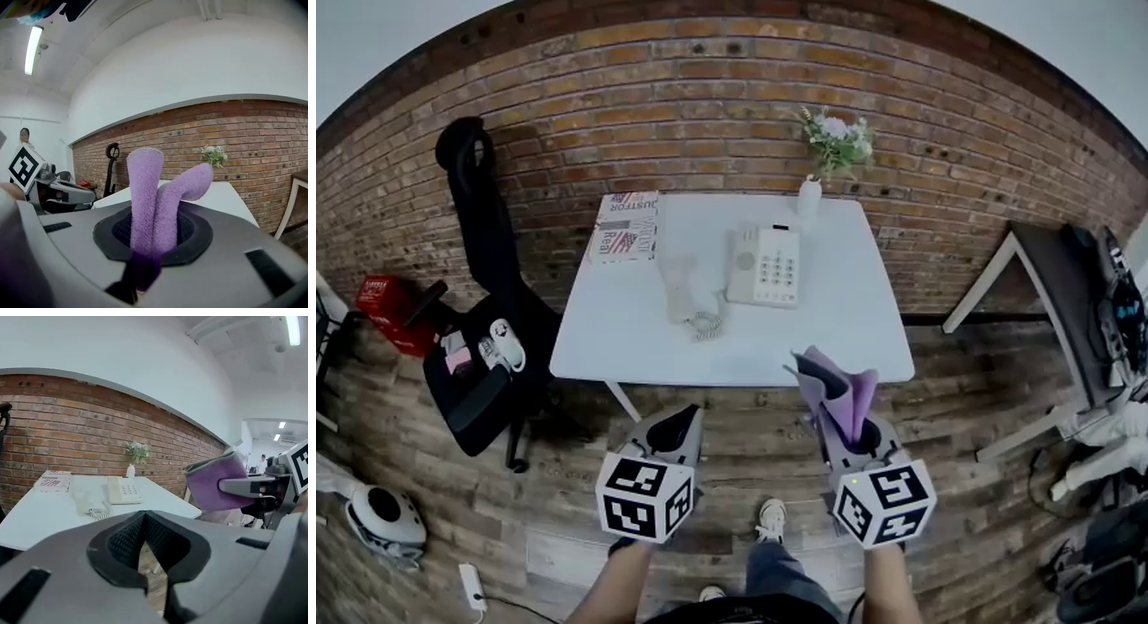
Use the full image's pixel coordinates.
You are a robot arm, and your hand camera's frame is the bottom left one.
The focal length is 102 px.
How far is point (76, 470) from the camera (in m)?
0.672
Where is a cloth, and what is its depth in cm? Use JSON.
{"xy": [215, 485], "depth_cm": 17.7}
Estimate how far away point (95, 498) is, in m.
0.443
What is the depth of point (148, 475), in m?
1.007
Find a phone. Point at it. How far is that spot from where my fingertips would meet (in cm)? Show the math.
Where the fingertips would meet: at (150, 507), depth: about 11.0 cm
Phone: at (123, 489), depth: about 49.9 cm
Ahead = object depth - fingertip depth = 49.9 - 11.0 = 38.9 cm
Right of the fingertips: about -10.4 cm
Down from the fingertips: about 9.2 cm
Distance = sqrt(ahead^2 + right^2 + down^2) = sqrt(38.9^2 + (-10.4)^2 + 9.2^2) = 41.3 cm
